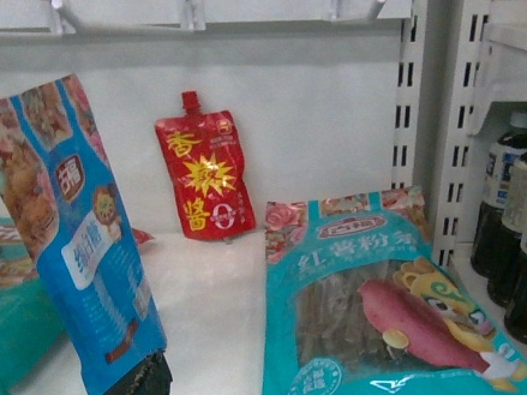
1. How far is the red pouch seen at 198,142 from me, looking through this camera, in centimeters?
Close to 57.6 cm.
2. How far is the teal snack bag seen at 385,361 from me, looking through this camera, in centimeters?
Close to 35.1 cm.
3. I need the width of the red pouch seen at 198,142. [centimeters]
9.2 cm wide.
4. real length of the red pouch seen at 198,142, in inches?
Approximately 7.0 in.
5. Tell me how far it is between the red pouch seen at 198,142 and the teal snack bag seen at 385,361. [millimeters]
Somewhere around 367 mm.
